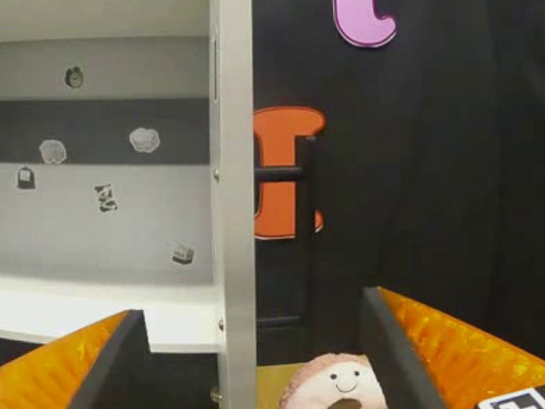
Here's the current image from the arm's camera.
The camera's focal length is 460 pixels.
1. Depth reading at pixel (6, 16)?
47.7 centimeters
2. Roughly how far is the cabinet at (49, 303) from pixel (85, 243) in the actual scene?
18.4 centimeters
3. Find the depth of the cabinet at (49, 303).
59.9 centimeters
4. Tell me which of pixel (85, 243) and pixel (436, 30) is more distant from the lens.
pixel (436, 30)
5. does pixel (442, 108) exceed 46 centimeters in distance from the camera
yes
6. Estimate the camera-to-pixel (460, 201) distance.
101.8 centimeters
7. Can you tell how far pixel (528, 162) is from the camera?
94.0 centimeters
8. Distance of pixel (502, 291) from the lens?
102.6 centimeters
